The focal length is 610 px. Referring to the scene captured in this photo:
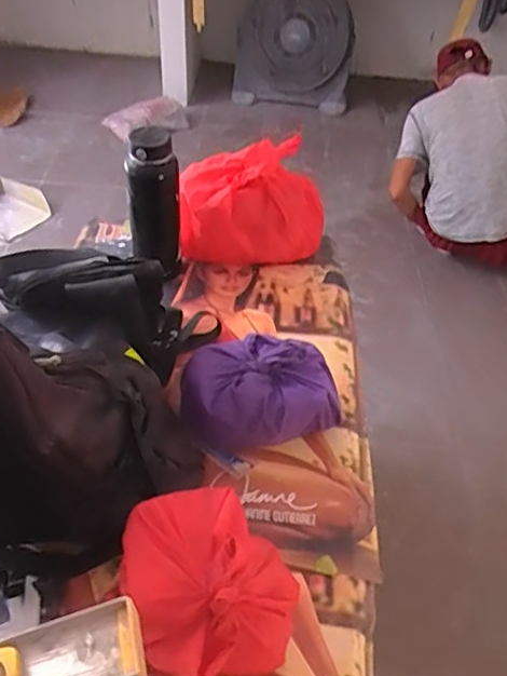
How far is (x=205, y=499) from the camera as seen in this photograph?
66.7cm

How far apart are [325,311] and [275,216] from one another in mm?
213

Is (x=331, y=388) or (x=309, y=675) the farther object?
(x=331, y=388)

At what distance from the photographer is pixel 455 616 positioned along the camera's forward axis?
5.102 ft

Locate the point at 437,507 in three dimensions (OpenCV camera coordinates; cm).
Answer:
(52.9, 48.5, 175.5)

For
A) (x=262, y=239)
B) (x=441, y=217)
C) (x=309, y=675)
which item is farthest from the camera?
(x=441, y=217)

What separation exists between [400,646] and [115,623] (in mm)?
1295

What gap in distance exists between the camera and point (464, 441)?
1.89 meters

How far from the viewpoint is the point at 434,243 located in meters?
2.60

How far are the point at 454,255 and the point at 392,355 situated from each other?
676 millimetres

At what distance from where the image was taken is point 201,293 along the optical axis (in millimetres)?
1244

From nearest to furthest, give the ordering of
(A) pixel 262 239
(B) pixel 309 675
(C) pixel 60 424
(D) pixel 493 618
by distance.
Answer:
(C) pixel 60 424 → (B) pixel 309 675 → (A) pixel 262 239 → (D) pixel 493 618

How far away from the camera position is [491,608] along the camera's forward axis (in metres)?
1.57

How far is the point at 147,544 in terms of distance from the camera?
0.64m

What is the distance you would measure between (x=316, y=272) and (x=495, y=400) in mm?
1044

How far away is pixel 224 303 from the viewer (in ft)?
4.00

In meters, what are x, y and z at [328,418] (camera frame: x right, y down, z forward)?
(0.114, 0.122, 0.929)

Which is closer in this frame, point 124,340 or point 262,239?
point 124,340

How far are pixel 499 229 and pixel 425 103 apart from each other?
2.107 ft

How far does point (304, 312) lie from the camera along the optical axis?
119.7cm

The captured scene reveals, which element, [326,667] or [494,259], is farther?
[494,259]

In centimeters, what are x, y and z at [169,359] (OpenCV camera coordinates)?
(-14.8, 3.7, 108.5)

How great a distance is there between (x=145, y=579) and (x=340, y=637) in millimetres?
283
